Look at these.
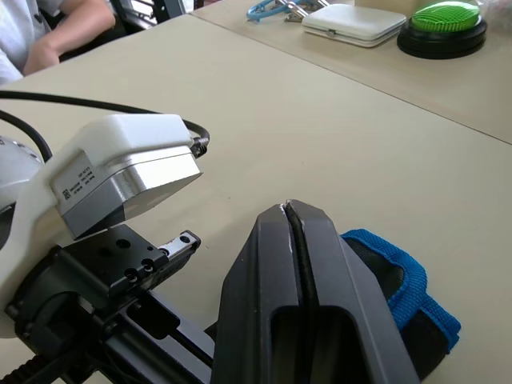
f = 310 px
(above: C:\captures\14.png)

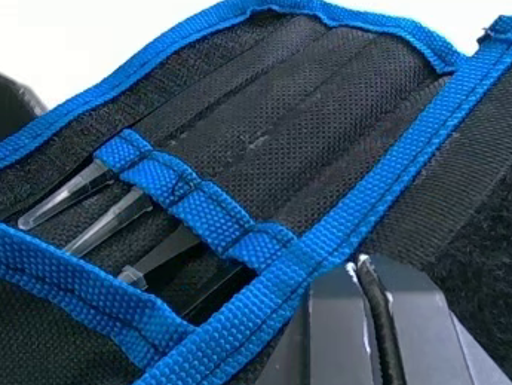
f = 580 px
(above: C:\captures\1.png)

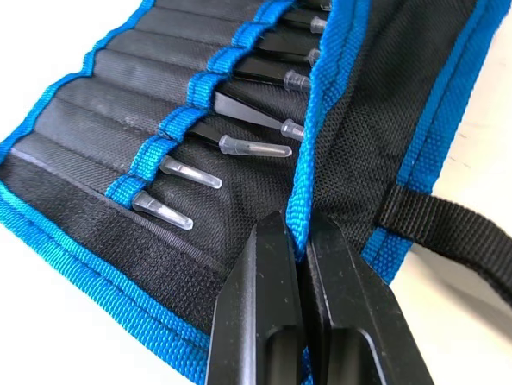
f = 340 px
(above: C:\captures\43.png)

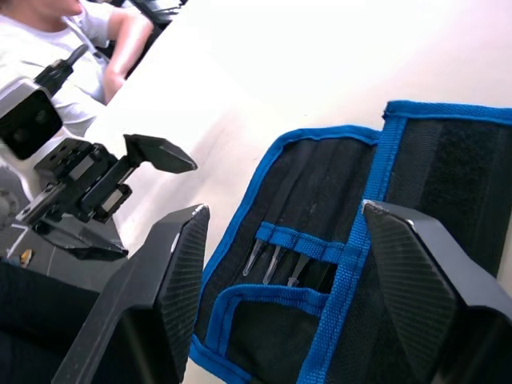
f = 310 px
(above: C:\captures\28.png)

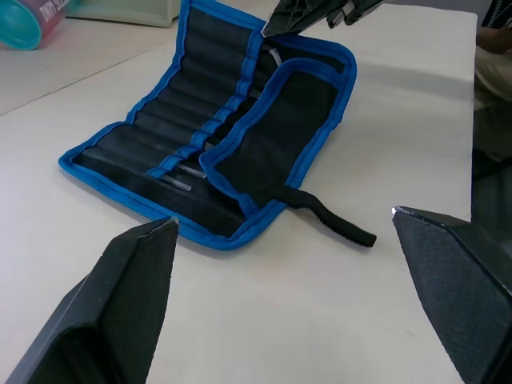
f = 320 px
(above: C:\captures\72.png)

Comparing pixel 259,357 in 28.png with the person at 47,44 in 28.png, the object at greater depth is the person at 47,44 in 28.png.
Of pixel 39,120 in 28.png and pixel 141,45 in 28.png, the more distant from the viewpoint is pixel 141,45 in 28.png.
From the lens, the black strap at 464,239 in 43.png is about 3.6 inches away.
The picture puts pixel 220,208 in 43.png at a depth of 4.1 inches.
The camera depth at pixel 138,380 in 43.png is 3.5 inches.
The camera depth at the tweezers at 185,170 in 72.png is 8.6 inches.
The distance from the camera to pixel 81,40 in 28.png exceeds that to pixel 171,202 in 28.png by 22.6 inches.
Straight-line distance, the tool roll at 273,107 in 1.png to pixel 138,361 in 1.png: 3.0 inches.
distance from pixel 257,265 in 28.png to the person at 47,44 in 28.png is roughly 38.2 inches
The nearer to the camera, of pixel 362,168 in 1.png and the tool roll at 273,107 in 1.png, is pixel 362,168 in 1.png.
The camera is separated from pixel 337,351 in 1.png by 2.6 inches.
